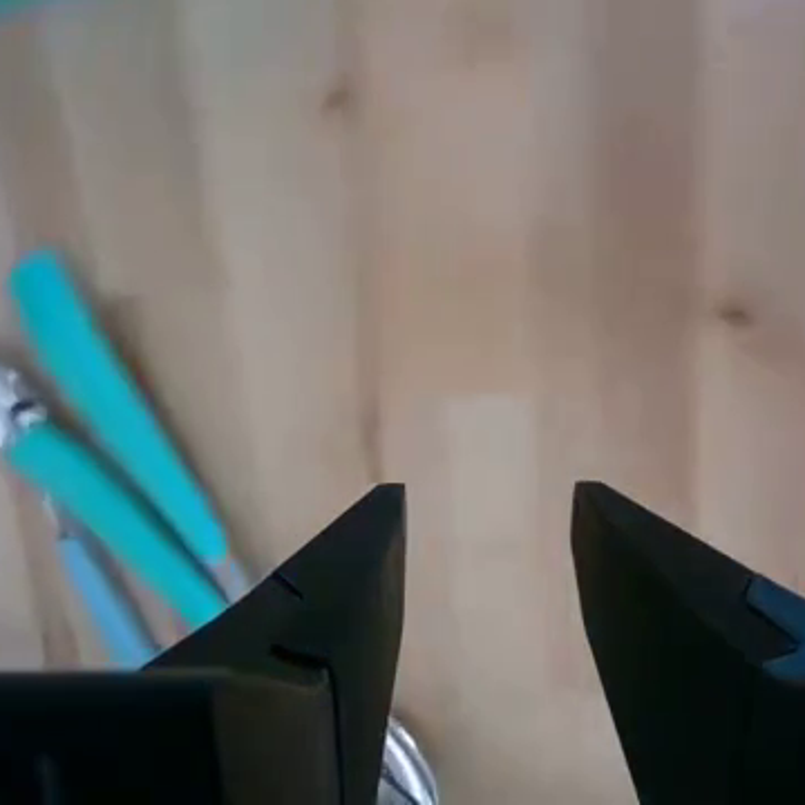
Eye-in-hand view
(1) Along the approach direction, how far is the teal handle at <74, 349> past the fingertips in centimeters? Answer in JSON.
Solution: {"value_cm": 11.6}
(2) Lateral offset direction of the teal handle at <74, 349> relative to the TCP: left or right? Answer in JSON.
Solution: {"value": "left"}
